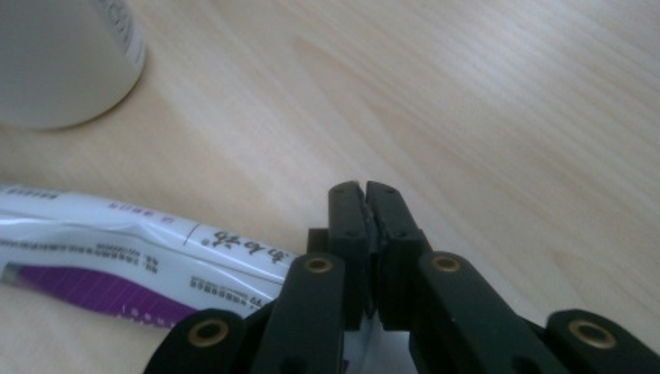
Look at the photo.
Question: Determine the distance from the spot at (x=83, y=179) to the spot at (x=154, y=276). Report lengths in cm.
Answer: 7.4 centimeters

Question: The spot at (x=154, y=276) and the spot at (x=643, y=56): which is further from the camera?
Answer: the spot at (x=643, y=56)

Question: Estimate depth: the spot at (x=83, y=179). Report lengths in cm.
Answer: 13.5 centimeters

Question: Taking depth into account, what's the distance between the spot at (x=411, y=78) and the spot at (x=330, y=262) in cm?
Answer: 12.0 centimeters

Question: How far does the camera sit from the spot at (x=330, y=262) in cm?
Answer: 7.0 centimeters

